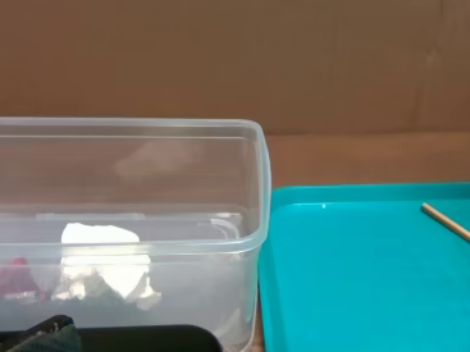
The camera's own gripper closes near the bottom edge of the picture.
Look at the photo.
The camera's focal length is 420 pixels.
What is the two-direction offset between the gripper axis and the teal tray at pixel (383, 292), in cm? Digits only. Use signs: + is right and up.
[+8.5, -15.2]
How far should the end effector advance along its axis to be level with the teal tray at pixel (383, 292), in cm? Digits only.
20.0
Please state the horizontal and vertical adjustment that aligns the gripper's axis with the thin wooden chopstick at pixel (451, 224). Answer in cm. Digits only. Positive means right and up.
[+17.1, -14.0]
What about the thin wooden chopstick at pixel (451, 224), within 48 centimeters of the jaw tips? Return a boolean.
true
